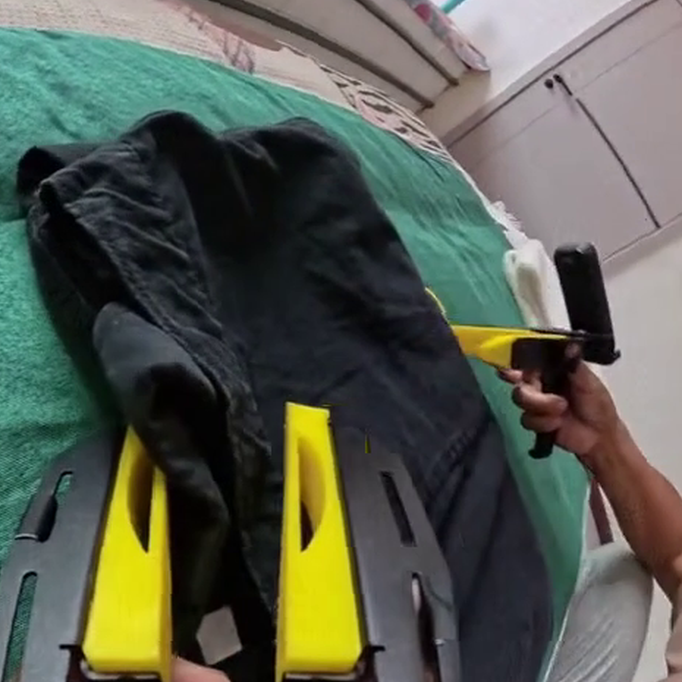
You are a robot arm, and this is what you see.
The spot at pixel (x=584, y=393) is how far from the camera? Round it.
From where the picture was taken, the spot at pixel (x=584, y=393) is about 35 cm away.
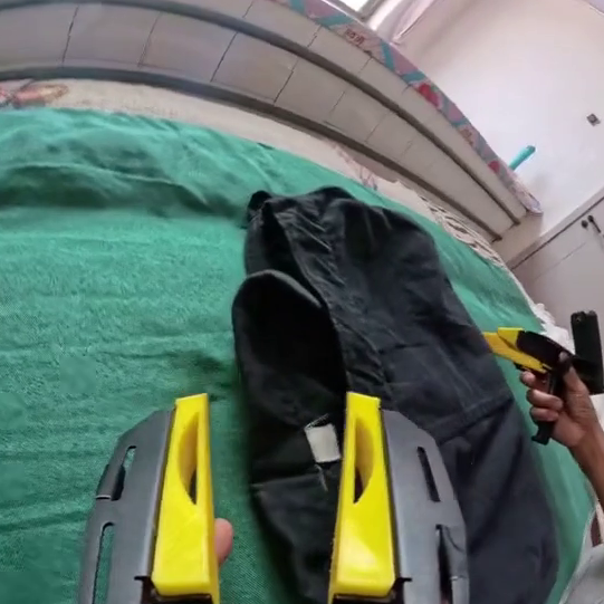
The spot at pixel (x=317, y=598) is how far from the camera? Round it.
From where the picture was taken, the spot at pixel (x=317, y=598) is about 11 cm away.
